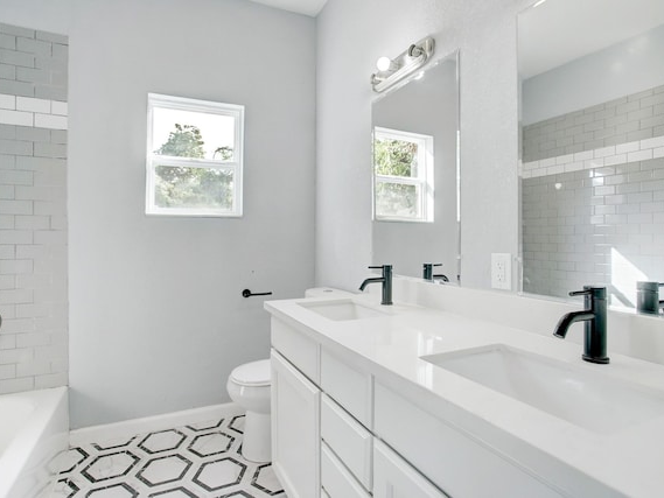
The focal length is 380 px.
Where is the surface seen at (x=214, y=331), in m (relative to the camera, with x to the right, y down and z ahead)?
(-0.78, 0.55, 2.51)

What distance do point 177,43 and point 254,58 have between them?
0.49 metres

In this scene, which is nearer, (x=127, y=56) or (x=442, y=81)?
(x=442, y=81)

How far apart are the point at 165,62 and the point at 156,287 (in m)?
1.40

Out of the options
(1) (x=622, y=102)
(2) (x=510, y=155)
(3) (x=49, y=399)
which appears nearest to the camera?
(1) (x=622, y=102)

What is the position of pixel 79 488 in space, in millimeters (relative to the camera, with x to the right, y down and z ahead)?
(-1223, 1161, 1831)

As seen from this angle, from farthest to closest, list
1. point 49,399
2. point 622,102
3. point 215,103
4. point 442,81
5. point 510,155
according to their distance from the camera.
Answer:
point 215,103 > point 49,399 > point 442,81 > point 510,155 > point 622,102

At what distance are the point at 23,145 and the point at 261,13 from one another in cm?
170

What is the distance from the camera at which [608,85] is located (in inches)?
41.4

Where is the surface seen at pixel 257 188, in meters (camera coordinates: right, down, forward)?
(-0.51, -0.42, 2.63)

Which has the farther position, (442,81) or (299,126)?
(299,126)

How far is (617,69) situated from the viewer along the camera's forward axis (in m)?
1.03

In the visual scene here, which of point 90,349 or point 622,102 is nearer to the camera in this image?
point 622,102

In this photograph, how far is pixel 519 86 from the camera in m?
1.29

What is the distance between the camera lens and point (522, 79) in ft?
4.21

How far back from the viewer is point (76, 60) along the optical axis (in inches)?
84.8

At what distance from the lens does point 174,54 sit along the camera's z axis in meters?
2.38

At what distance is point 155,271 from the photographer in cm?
236

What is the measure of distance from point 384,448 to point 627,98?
42.4 inches

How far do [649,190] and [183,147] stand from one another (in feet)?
7.80

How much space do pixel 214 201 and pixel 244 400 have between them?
4.27 feet

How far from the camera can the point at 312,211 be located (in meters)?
2.80

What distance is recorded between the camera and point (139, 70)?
2288mm
